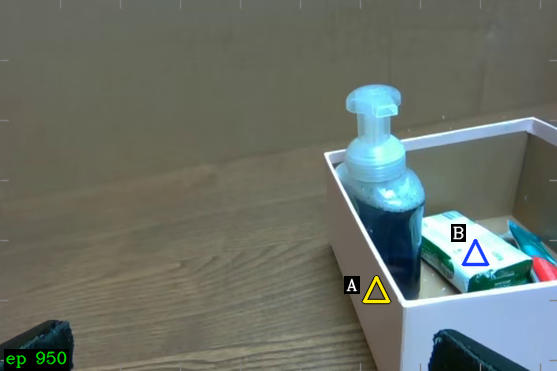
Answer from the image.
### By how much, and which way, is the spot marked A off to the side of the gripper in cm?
7.4 cm right

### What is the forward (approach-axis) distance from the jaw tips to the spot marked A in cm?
around 10.6 cm

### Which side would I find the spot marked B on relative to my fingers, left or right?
right

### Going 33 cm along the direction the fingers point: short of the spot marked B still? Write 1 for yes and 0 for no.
0

